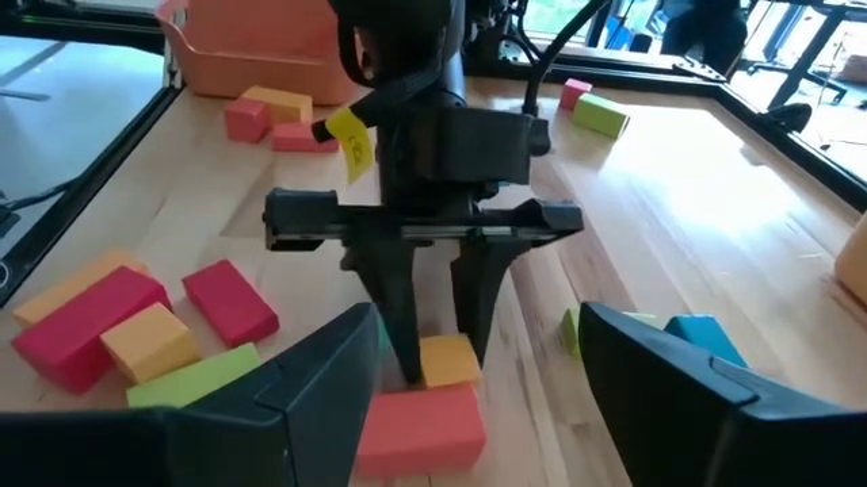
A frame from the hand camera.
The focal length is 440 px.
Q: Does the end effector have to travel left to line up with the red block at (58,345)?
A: yes
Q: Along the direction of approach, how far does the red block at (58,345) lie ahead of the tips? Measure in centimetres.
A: Looking down the gripper's axis, the fingertips are behind the red block at (58,345) by 8.3 cm.
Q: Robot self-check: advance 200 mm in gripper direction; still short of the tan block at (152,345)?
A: no
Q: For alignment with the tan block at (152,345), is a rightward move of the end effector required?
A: no
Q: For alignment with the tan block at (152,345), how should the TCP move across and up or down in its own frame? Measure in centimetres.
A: The alignment correction needed for the tan block at (152,345) in the end effector's frame is 15.4 cm left and 6.7 cm down.
